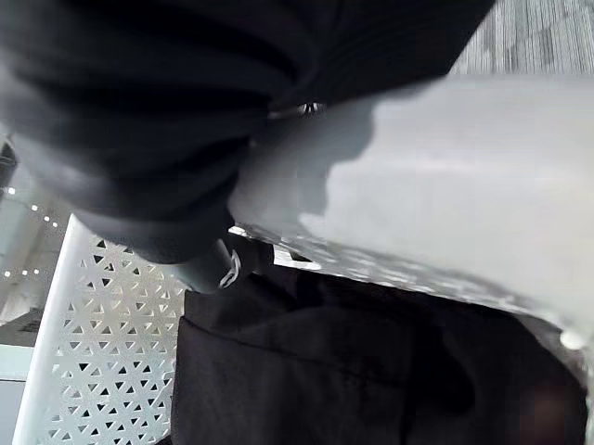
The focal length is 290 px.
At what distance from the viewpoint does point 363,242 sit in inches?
2.97

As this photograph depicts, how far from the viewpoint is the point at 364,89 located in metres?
0.060

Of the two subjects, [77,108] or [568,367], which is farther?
[568,367]

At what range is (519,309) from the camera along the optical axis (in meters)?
0.064

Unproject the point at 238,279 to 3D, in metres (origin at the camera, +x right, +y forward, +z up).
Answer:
(-0.019, 0.126, -0.018)

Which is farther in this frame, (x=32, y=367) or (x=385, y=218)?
(x=32, y=367)

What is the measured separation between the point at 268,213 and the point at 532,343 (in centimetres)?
8.5

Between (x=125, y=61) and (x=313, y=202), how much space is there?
50mm

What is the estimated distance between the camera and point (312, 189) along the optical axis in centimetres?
7.8

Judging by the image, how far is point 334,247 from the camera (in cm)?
8.2

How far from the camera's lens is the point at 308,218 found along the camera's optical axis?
8.2 cm

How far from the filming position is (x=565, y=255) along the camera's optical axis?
4.8cm

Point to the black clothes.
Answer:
(371, 370)

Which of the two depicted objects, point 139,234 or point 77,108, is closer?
point 77,108

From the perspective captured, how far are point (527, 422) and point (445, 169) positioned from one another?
0.308ft

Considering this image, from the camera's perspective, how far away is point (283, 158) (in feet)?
0.236

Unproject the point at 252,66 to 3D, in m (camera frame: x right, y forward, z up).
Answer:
(-0.006, 0.057, 0.033)
